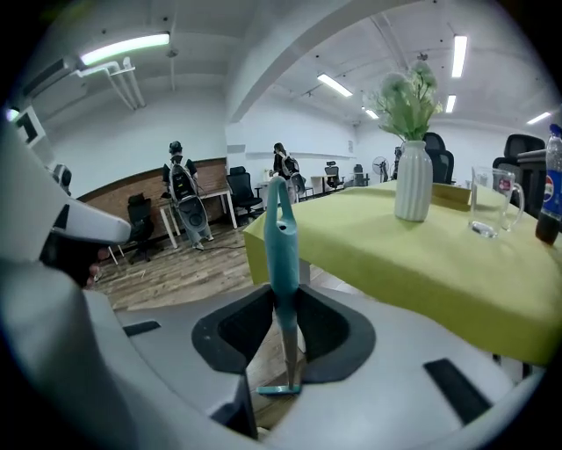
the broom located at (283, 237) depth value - 9 cm
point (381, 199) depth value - 31 cm
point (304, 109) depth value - 337 cm
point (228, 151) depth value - 256 cm
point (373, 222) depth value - 18 cm
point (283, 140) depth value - 331 cm
